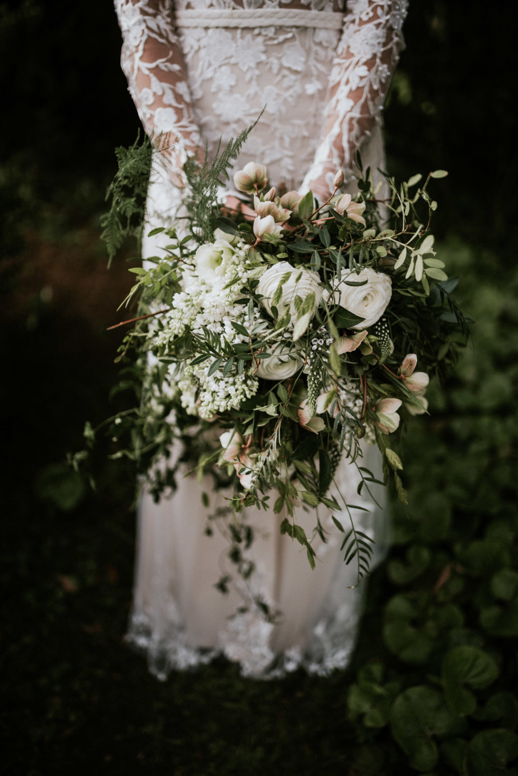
1. Check whether the width of the white lilac cluster seen at column 219, row 322 is under 4.9cm.
A. Yes
B. No
B. No
2. Not the length, the width: how wide is the wedding bouquet seen at column 287, row 340?
A. 13.4cm
B. 30.0cm
C. 45.0cm
D. 20.1cm
C. 45.0cm
3. Hey, how wide's the braided rope belt seen at column 258, row 18 (cm)?
2.7cm
4. how long the white lilac cluster seen at column 219, row 322 in real life
A. 5.3cm
B. 21.3cm
C. 10.6cm
B. 21.3cm
5. Distance, the wedding bouquet seen at column 287, row 340 to the braided rope belt seen at column 258, row 18?
A. 50.9cm
B. 78.6cm
A. 50.9cm
